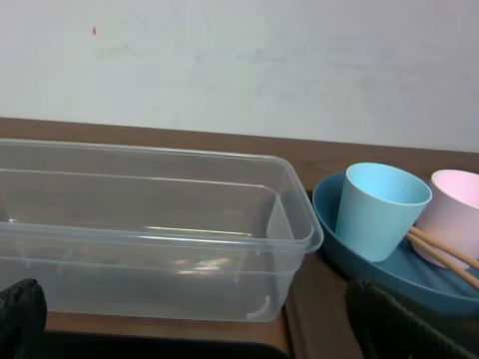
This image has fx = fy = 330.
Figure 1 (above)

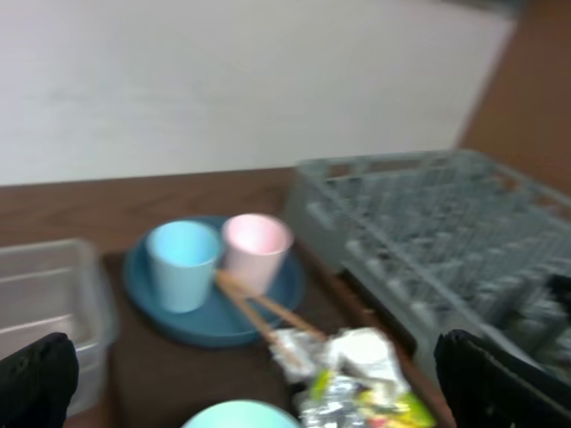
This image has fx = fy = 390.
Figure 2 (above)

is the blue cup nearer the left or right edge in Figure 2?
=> left
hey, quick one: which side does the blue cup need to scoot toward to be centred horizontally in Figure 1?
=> left
